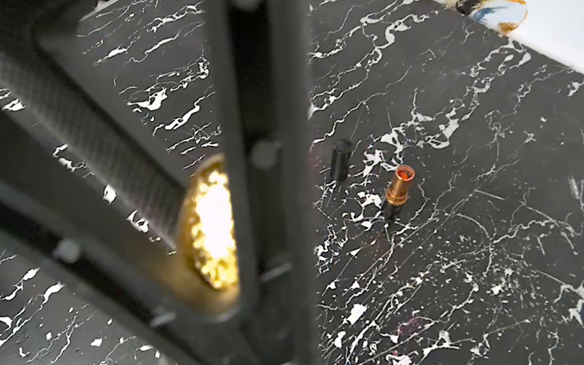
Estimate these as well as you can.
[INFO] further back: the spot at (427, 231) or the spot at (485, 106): The spot at (485, 106)
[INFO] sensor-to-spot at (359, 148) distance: 48.2 cm
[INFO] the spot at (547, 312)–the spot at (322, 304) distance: 19.4 cm
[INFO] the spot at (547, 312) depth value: 38.5 cm
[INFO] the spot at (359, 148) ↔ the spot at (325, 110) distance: 6.8 cm
